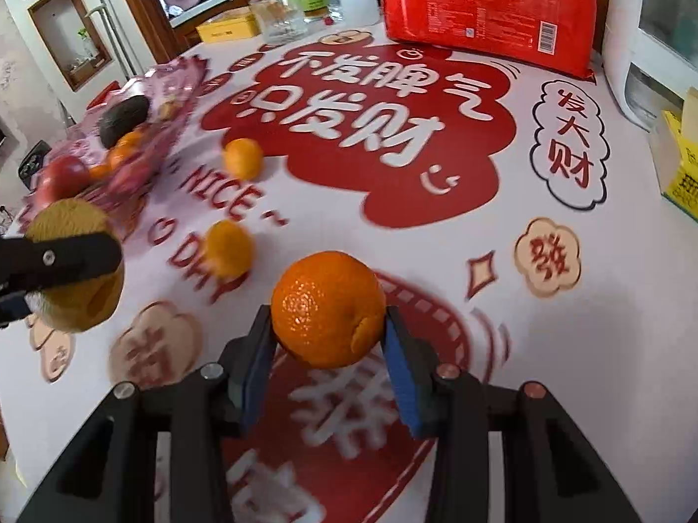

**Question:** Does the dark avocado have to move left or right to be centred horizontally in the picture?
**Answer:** right

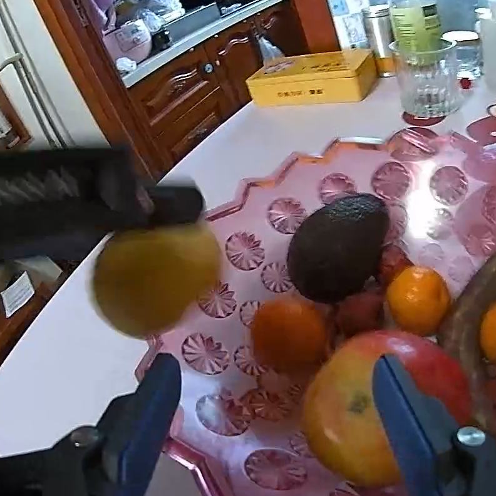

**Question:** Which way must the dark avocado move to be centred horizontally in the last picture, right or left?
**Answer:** left

